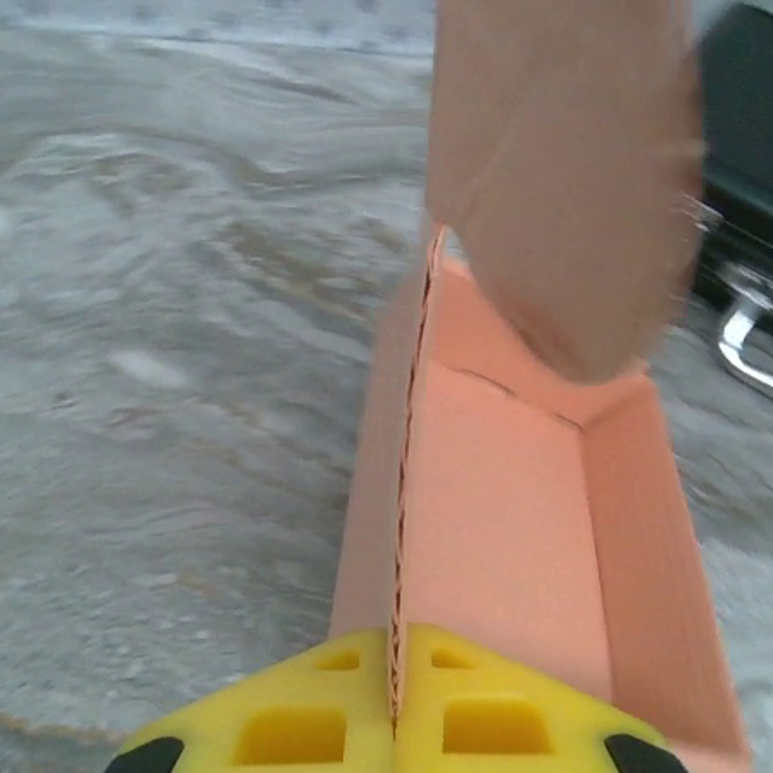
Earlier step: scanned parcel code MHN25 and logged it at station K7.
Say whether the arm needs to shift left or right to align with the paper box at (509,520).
right
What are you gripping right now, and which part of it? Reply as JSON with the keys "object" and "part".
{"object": "cardboard box", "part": "side wall"}
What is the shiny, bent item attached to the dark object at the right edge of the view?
It looks like a metal latch or handle.
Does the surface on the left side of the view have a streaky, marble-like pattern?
Yes, the surface has a streaky, marble-like pattern.
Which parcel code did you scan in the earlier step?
The parcel code you scanned was MHN25.
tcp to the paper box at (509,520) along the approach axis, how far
5.3 in
